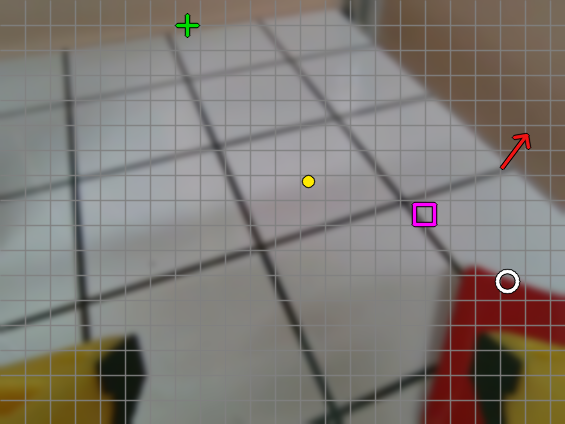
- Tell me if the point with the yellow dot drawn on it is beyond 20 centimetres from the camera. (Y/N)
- Y
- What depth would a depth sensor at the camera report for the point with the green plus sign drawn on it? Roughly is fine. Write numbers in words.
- Forty-six centimetres
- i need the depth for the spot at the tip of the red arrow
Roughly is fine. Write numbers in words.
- Thirty-two centimetres
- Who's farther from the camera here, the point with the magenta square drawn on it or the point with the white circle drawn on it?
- The point with the magenta square drawn on it
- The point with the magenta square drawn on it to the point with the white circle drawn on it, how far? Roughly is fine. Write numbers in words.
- Seven centimetres
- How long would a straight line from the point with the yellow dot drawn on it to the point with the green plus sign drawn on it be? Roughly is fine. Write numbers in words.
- Twenty-nine centimetres
